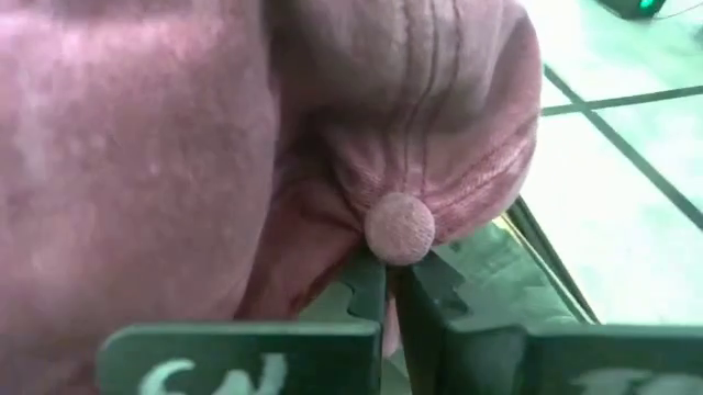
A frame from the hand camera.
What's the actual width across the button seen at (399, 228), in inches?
roughly 0.7 inches

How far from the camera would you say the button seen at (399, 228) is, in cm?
roughly 8.7 centimetres

